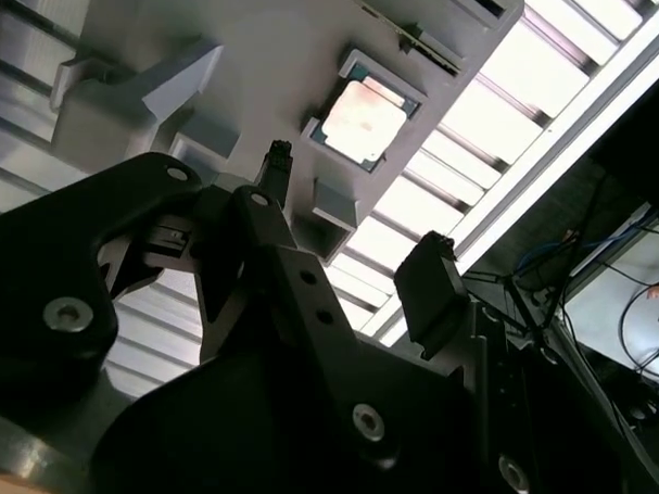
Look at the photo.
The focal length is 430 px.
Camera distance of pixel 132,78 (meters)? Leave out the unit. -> 0.166
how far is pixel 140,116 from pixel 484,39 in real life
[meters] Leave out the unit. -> 0.207
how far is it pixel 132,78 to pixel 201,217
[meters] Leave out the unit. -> 0.099
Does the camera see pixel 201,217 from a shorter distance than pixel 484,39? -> Yes
